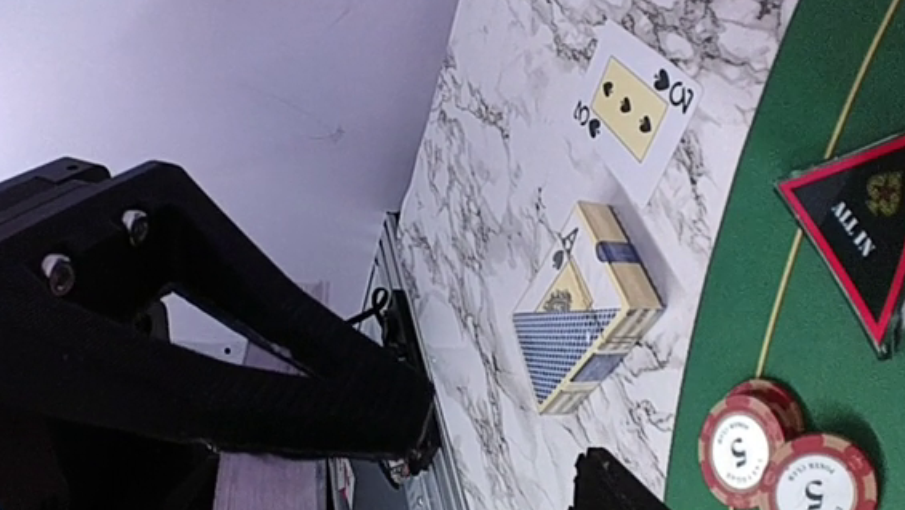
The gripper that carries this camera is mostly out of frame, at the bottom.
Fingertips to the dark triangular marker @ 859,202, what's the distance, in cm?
14

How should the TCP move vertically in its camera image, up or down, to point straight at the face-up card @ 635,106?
up

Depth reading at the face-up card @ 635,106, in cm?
24

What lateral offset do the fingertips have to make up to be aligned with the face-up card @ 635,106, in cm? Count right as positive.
11

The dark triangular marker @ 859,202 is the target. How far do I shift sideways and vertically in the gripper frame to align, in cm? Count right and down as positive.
[13, -4]

